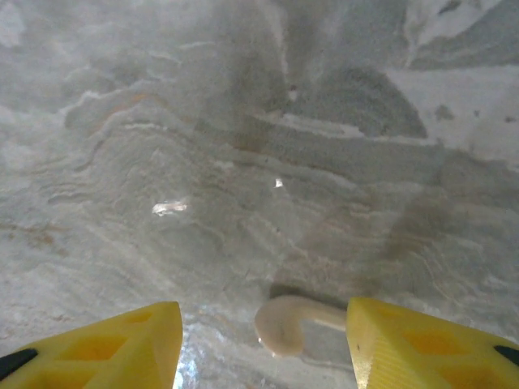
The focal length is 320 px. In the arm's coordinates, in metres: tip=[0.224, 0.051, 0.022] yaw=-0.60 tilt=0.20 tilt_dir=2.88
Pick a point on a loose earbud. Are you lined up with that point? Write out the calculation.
Loose earbud: pixel (284, 325)
Where the gripper would land: (271, 284)
Gap right in the image: about 0.005 m
Gap up in the image: about -0.018 m
Image right, in the arm's axes = (cos(yaw), sin(yaw)) = (cos(-0.60), sin(-0.60)) = (0.825, -0.565)
Image up, in the arm's axes = (-sin(yaw), cos(yaw)) = (0.565, 0.825)
Move = gap right * image right + gap up * image up = 0.005 * (0.825, -0.565) + (-0.018) * (0.565, 0.825) = (-0.006, -0.018) m
Goal = tip + move = (0.224, 0.051) + (-0.006, -0.018) = (0.218, 0.033) m
Distance to move = sqrt((-0.006)^2 + (-0.018)^2) = 0.019 m
Lined up (within 0.02 m)? 0.019 < 0.02, so yes
